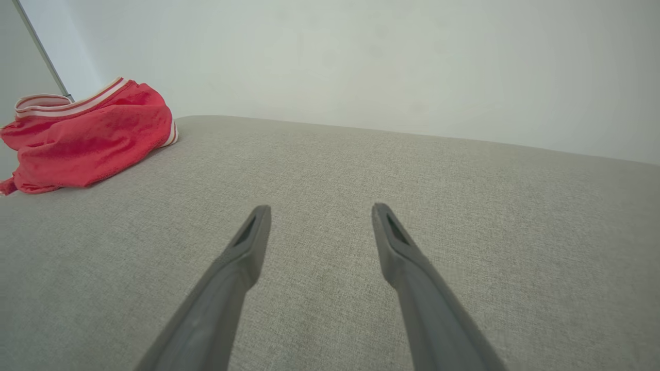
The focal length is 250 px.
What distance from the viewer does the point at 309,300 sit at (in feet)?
0.60

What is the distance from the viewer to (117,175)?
0.35 m

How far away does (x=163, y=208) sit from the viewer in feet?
0.90

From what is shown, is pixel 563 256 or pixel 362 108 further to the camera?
pixel 362 108

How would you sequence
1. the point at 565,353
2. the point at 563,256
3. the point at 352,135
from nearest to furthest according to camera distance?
the point at 565,353, the point at 563,256, the point at 352,135

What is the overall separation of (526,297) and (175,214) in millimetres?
319

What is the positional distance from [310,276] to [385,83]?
0.50 meters

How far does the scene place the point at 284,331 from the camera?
0.556 ft

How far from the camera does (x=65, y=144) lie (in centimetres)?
32.1

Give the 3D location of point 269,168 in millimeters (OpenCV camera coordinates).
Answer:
(-77, -46, 319)

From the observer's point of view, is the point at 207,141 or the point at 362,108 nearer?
the point at 207,141

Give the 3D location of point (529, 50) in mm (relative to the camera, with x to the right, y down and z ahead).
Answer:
(347, -269, 424)

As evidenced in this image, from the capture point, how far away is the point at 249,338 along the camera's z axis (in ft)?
0.55

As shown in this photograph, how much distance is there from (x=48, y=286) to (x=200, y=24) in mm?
705

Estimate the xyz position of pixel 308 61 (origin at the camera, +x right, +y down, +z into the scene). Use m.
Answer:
(-0.052, -0.337, 0.593)

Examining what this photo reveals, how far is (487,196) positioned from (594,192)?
0.391ft

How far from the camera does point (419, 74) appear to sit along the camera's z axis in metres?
0.52

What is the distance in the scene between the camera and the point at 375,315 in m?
0.17

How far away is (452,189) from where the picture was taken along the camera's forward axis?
26.4 cm

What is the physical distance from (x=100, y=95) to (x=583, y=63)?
30.82 inches

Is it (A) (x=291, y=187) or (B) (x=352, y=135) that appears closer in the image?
(A) (x=291, y=187)

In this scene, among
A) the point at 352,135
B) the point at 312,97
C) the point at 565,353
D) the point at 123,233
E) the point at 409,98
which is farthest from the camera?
the point at 312,97

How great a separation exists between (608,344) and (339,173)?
0.25 meters
